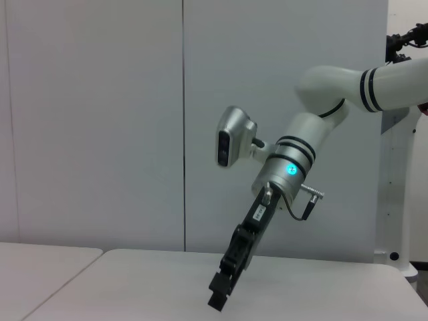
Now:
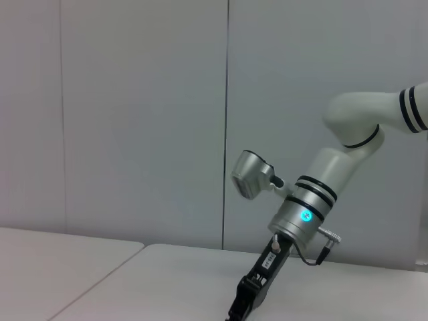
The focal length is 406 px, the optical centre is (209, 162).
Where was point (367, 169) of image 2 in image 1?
[325, 164]
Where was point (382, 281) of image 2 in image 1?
[342, 275]
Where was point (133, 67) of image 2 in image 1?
[85, 66]
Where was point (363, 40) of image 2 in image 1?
[317, 37]
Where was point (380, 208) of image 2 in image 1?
[339, 202]
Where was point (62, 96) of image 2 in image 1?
[9, 97]
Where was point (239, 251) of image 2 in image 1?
[202, 252]
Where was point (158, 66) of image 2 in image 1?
[112, 64]
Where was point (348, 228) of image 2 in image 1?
[308, 223]
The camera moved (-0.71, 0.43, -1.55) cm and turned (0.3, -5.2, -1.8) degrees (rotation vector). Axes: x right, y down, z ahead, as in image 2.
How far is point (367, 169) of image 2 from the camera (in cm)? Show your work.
Same point in image 1: (325, 164)
Lens distortion: small
With the camera's turn undone = (325, 164) rotated by (-0.3, 5.2, 1.8) degrees = (366, 171)
Parallax in y = 171 - 169 = 2 px, too small to triangulate
Depth ≈ 78.2 cm
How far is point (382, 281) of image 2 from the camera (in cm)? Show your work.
Same point in image 1: (342, 275)
Lens distortion: small
With the camera's turn undone = (342, 275) rotated by (-0.3, 5.2, 1.8) degrees = (381, 286)
Parallax in y = 286 - 281 = 5 px, too small to triangulate
Depth ≈ 71.1 cm
